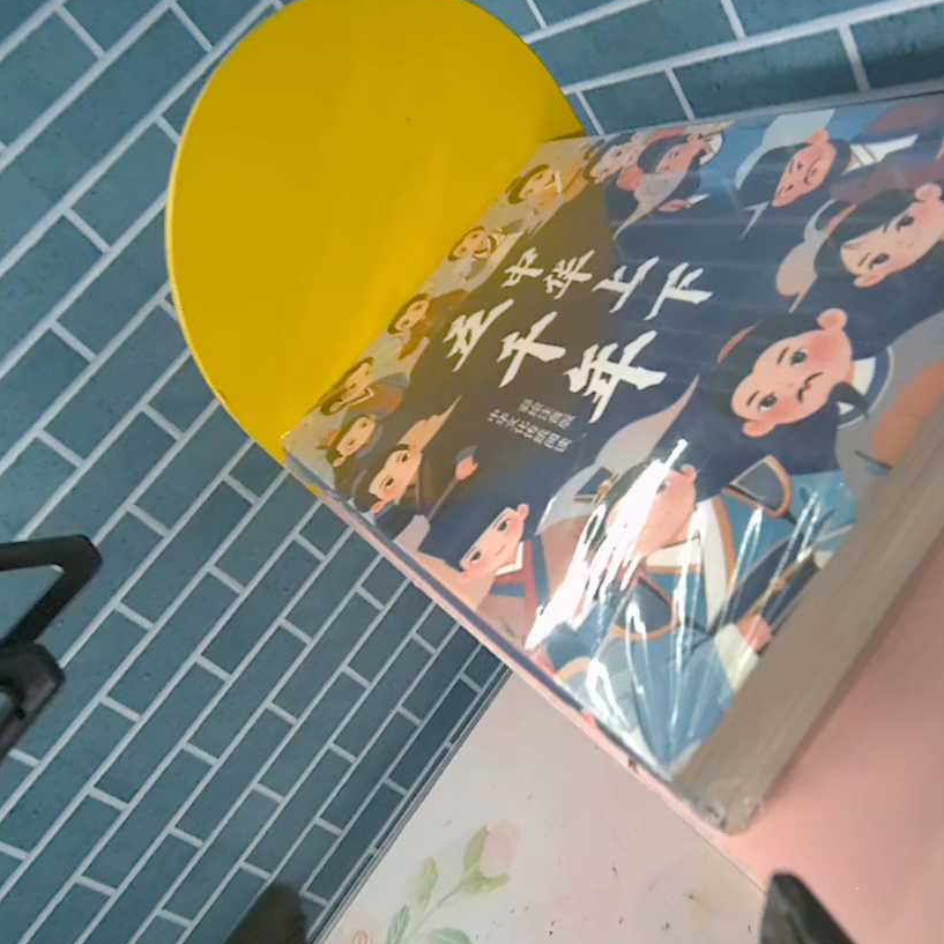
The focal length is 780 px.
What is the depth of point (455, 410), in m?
0.26
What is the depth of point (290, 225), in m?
0.31
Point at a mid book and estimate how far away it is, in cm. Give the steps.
Pixel: (671, 418)
Opposite edges: (502, 648), (941, 94)
Span in the image = √((941 − 502)² + (648 − 94)²) = 707 px
Physical span ≈ 17.3 cm
Distance from the camera = focal length × physical span ÷ span in the image = 780 × 17.3 ÷ 707 = 19.1 cm
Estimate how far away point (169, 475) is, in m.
0.63
